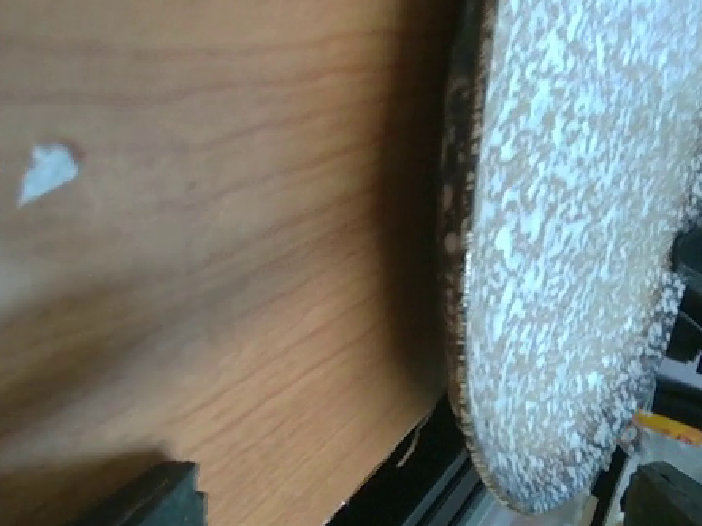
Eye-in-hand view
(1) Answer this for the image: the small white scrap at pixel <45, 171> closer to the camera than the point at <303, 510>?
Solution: yes
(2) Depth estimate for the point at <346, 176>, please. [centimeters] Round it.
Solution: 12 cm
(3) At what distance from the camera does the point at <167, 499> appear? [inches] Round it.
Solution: 3 in
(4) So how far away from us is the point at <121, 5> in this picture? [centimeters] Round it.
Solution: 7 cm
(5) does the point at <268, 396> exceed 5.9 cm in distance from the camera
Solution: yes
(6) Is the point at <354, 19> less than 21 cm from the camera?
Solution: yes
